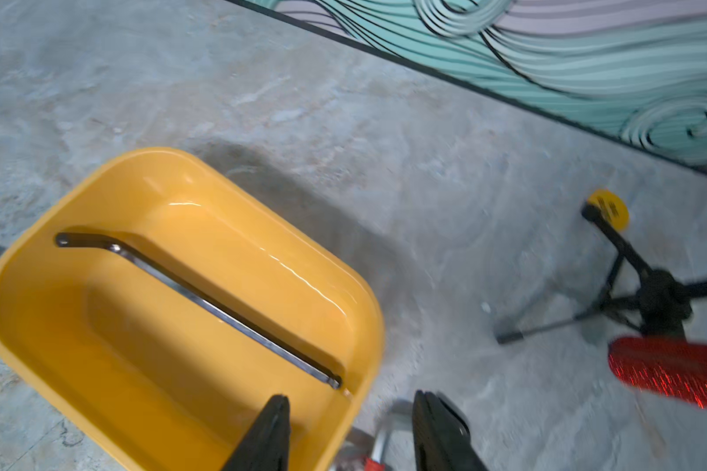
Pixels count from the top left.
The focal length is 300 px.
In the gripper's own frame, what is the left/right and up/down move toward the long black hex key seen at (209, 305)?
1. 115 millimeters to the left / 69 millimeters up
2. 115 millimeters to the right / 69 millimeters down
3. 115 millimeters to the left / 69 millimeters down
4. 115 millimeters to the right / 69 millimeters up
3

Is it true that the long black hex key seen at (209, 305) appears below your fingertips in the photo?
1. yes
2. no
2

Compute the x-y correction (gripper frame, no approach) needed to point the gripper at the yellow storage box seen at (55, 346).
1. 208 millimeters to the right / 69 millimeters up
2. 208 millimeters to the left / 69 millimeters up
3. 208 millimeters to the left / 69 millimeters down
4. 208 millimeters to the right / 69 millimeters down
3

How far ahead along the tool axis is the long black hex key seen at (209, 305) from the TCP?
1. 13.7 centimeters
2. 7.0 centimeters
1

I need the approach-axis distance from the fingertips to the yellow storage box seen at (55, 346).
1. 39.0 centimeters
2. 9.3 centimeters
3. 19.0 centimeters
2

